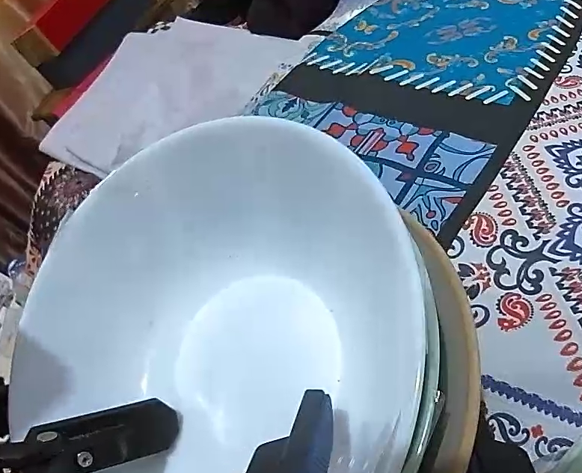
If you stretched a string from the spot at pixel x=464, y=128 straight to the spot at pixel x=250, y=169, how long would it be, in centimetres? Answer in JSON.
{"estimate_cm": 11.3}

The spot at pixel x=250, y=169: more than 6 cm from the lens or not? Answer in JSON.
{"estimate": true}

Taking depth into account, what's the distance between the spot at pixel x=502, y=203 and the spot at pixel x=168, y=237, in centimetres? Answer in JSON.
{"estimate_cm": 12.8}

